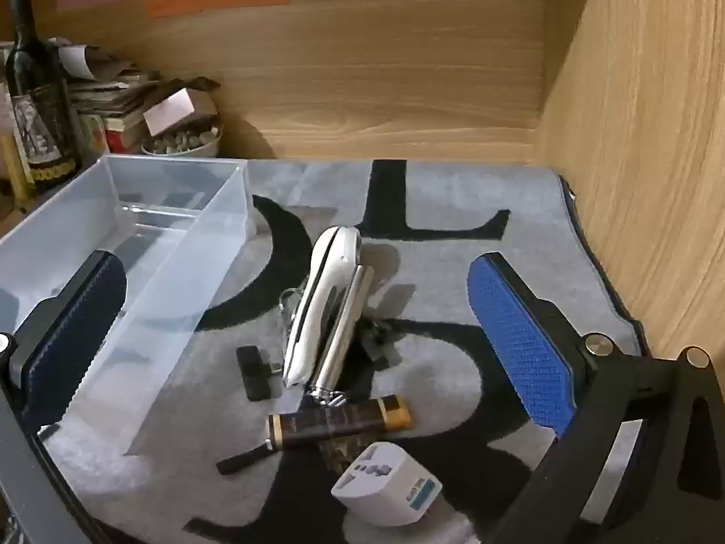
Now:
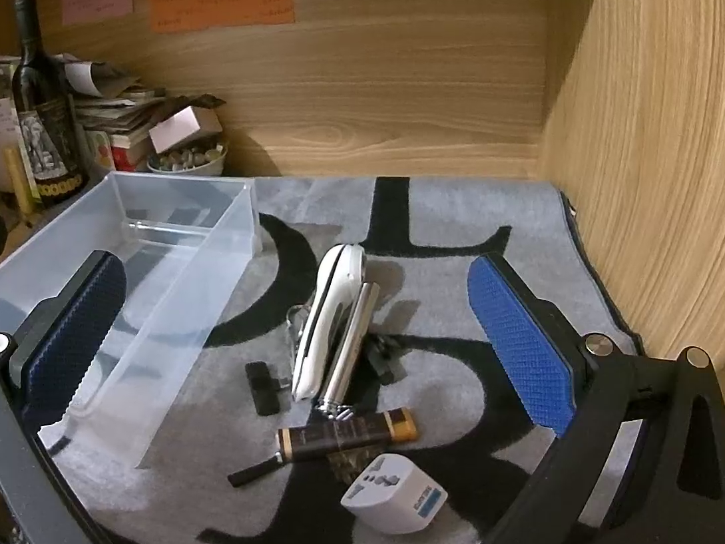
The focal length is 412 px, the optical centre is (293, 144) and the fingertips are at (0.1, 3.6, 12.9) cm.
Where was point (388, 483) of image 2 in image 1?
[379, 472]
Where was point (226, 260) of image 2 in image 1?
[219, 244]
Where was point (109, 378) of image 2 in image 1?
[99, 364]
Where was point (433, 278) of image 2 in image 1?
[428, 263]
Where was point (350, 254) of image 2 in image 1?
[345, 237]
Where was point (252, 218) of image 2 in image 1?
[246, 201]
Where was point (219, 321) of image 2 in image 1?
[210, 306]
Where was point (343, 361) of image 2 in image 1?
[336, 346]
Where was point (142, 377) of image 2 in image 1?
[131, 362]
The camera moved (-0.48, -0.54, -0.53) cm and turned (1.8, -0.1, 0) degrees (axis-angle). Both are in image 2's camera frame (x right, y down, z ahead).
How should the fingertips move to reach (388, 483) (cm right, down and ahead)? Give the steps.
Same point in image 1: (379, 472)
Lens distortion: too large to triangulate
Depth by eye ≈ 13.3 cm
Right of the camera ≈ 4.2 cm
Down from the camera ≈ 15.1 cm
Offset = (right, down, depth) − fingertips = (4.2, 15.1, 13.3) − (0.1, 3.6, 12.9) = (4.1, 11.5, 0.4) cm
Is that point where the fingertips would close? no
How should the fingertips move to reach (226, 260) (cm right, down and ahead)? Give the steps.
Same point in image 1: (219, 244)
Lens distortion: small
With the camera's turn undone = (219, 244) rotated by (-1.8, 0.1, 0) degrees = (219, 258)
Parallax in x = 219 − 226 = -7 px, too small to triangulate
Depth by eye ≈ 32.4 cm
Right of the camera ≈ -5.5 cm
Down from the camera ≈ 9.5 cm
Offset = (right, down, depth) − fingertips = (-5.5, 9.5, 32.4) − (0.1, 3.6, 12.9) = (-5.6, 5.9, 19.5) cm
Is that point where the fingertips would close? no
